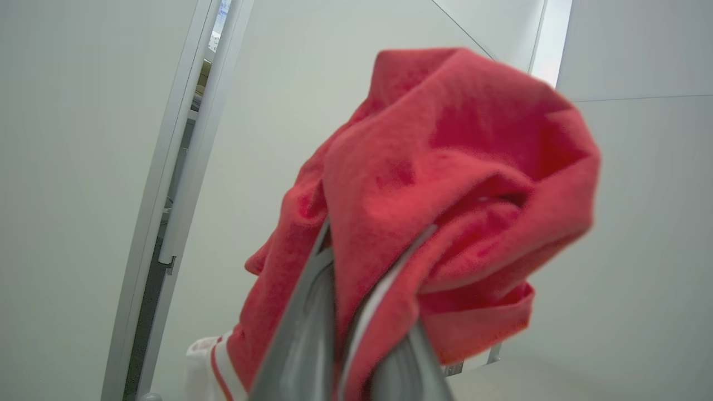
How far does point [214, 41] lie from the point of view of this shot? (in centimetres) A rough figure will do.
Its depth is about 45 cm.

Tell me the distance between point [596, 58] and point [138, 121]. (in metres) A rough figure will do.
I'd say 1.18 m.

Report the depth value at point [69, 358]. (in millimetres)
390 mm from the camera.

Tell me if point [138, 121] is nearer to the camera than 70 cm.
yep

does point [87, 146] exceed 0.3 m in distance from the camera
yep

